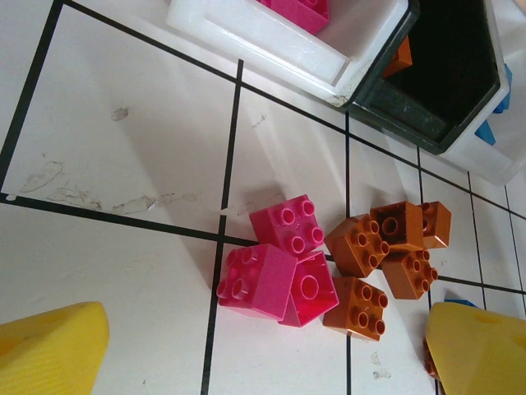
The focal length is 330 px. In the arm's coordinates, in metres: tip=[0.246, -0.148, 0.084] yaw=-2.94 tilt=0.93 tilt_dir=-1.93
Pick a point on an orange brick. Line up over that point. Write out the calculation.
Orange brick: at (357, 247)
Where the gripper would land: (171, 307)
Gap right in the image ~ 0.111 m
Gap up in the image ~ 0.035 m
Image right, in the arm's axes = (cos(yaw), sin(yaw)) = (cos(-2.94), sin(-2.94)) = (-0.980, -0.200)
Image up, in the arm's axes = (-sin(yaw), cos(yaw)) = (0.200, -0.980)
Move = gap right * image right + gap up * image up = 0.111 * (-0.980, -0.200) + 0.035 * (0.200, -0.980) = (-0.102, -0.057) m
Target = tip + move = (0.246, -0.148) + (-0.102, -0.057) = (0.144, -0.205) m
Distance to move = sqrt((-0.102)**2 + (-0.057)**2) = 0.117 m
Lined up already (within 0.02 m)? 0.117 >= 0.02, so no
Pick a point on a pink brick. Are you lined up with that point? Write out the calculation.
Pink brick: at (255, 288)
Where the gripper would land: (171, 307)
Gap right in the image ~ 0.027 m
Gap up in the image ~ 0.010 m
Image right, in the arm's axes = (cos(yaw), sin(yaw)) = (cos(-2.94), sin(-2.94)) = (-0.980, -0.200)
Image up, in the arm's axes = (-sin(yaw), cos(yaw)) = (0.200, -0.980)
Move = gap right * image right + gap up * image up = 0.027 * (-0.980, -0.200) + 0.010 * (0.200, -0.980) = (-0.024, -0.015) m
Target = tip + move = (0.246, -0.148) + (-0.024, -0.015) = (0.222, -0.163) m
Distance to move = sqrt((-0.024)**2 + (-0.015)**2) = 0.028 m
Lined up (within 0.02 m)? 0.028 >= 0.02, so no
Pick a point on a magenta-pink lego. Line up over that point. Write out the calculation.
Magenta-pink lego: at (285, 225)
Where the gripper would land: (171, 307)
Gap right in the image ~ 0.053 m
Gap up in the image ~ 0.043 m
Image right, in the arm's axes = (cos(yaw), sin(yaw)) = (cos(-2.94), sin(-2.94)) = (-0.980, -0.200)
Image up, in the arm's axes = (-sin(yaw), cos(yaw)) = (0.200, -0.980)
Move = gap right * image right + gap up * image up = 0.053 * (-0.980, -0.200) + 0.043 * (0.200, -0.980) = (-0.043, -0.053) m
Target = tip + move = (0.246, -0.148) + (-0.043, -0.053) = (0.203, -0.201) m
Distance to move = sqrt((-0.043)**2 + (-0.053)**2) = 0.068 m
Lined up already (within 0.02 m)? 0.068 >= 0.02, so no
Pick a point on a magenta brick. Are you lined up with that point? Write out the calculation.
Magenta brick: at (307, 14)
Where the gripper would land: (171, 307)
Gap right in the image ~ 0.071 m
Gap up in the image ~ 0.193 m
Image right, in the arm's axes = (cos(yaw), sin(yaw)) = (cos(-2.94), sin(-2.94)) = (-0.980, -0.200)
Image up, in the arm's axes = (-sin(yaw), cos(yaw)) = (0.200, -0.980)
Move = gap right * image right + gap up * image up = 0.071 * (-0.980, -0.200) + 0.193 * (0.200, -0.980) = (-0.031, -0.203) m
Target = tip + move = (0.246, -0.148) + (-0.031, -0.203) = (0.215, -0.351) m
Distance to move = sqrt((-0.031)**2 + (-0.203)**2) = 0.205 m
Lined up (within 0.02 m)? 0.205 >= 0.02, so no
